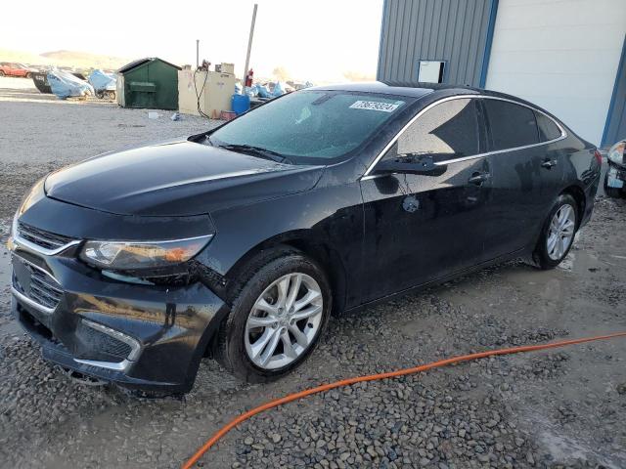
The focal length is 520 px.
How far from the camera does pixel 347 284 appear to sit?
2.98 metres

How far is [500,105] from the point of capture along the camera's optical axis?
13.1 feet

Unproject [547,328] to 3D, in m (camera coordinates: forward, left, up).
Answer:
(3.68, -1.64, -0.66)

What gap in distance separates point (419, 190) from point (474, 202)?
0.62 meters

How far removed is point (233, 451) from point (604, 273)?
4.06 m

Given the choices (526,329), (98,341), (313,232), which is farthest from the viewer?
(526,329)

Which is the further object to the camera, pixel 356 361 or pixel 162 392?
pixel 356 361

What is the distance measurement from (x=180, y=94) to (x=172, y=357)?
62.7ft

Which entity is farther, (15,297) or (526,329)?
(526,329)

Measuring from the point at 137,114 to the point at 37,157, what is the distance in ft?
33.5

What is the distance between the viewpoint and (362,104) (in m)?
3.49

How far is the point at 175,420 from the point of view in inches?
98.0

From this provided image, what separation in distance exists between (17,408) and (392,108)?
2630mm

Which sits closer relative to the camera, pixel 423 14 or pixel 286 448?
pixel 286 448

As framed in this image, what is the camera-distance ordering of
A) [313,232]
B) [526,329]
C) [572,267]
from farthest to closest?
[572,267] > [526,329] > [313,232]

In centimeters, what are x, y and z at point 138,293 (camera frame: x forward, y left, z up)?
(223, 74, -25)

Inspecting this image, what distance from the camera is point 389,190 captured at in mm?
3041

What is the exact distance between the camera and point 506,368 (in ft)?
10.2

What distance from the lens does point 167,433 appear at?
2.40 meters

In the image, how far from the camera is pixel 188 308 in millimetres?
2283

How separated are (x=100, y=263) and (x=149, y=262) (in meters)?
0.21

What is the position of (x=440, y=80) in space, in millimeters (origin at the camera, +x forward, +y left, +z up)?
(14609, -3559, 4295)

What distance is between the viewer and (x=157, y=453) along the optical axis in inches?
89.3
